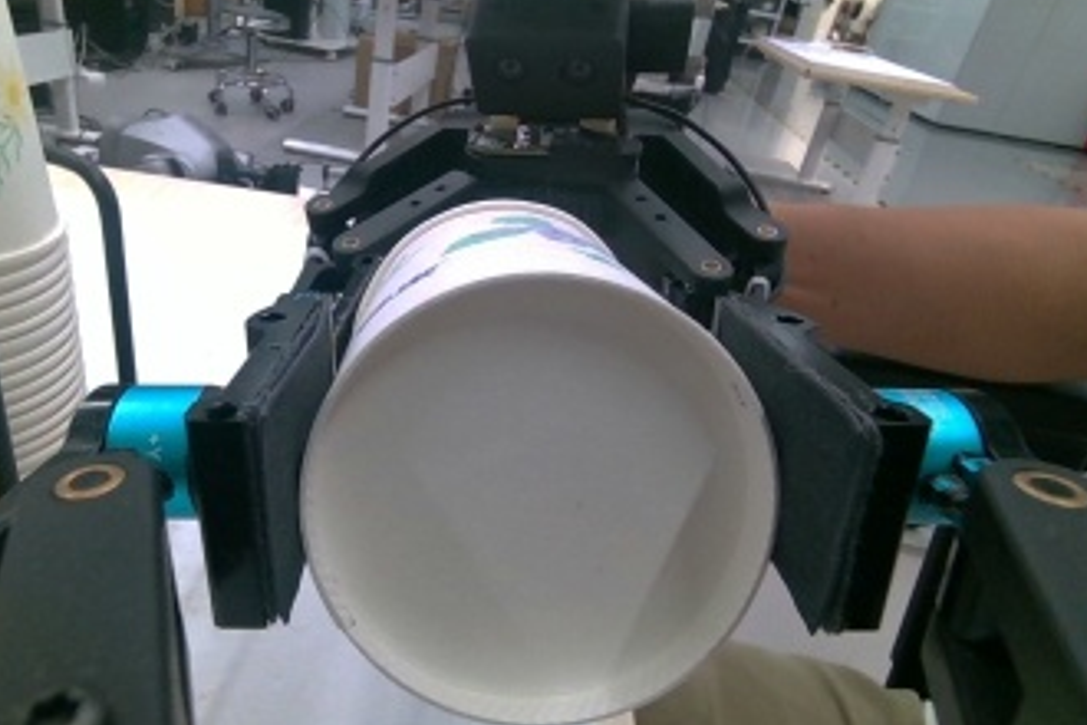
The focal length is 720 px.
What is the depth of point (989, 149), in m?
3.557
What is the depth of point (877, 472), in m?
0.073
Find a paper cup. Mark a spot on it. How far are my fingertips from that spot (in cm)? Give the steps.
Where the fingertips would meet: at (519, 390), depth ≈ 11.4 cm
Paper cup: at (541, 486), depth ≈ 8.4 cm
Forward = object depth - fingertip depth = 8.4 - 11.4 = -3.0 cm
Right of the fingertips ≈ 0.0 cm
Down from the fingertips ≈ 0.9 cm
Straight-line distance = sqrt(forward^2 + right^2 + down^2) = sqrt((-3.0)^2 + 0.0^2 + 0.9^2) = 3.1 cm
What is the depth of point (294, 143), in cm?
282.1
